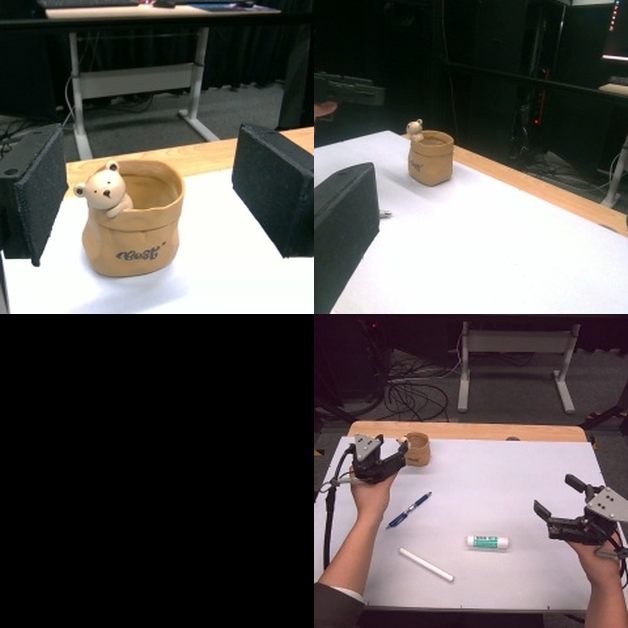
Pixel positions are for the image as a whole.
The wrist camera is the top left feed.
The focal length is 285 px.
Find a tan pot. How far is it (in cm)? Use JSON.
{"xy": [135, 219], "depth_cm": 20.5}
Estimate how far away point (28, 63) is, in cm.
159.3
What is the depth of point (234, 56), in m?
2.244
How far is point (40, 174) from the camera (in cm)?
8.6
